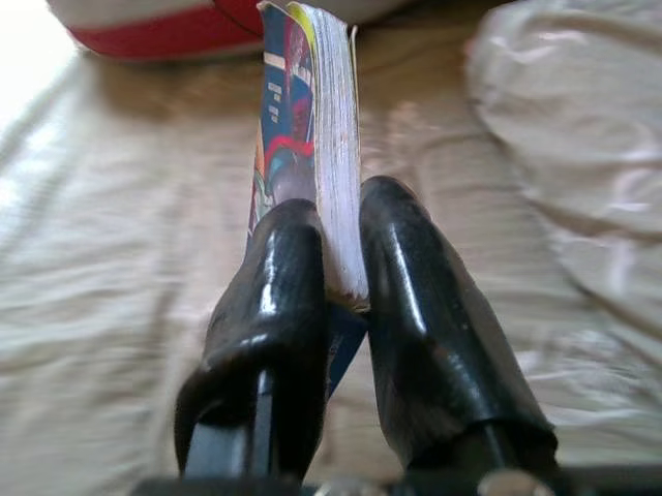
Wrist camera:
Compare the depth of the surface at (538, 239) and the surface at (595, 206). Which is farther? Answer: surface at (538, 239)
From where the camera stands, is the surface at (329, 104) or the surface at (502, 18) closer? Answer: surface at (329, 104)
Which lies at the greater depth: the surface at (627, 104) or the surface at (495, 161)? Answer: surface at (495, 161)
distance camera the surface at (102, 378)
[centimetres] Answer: 39.0
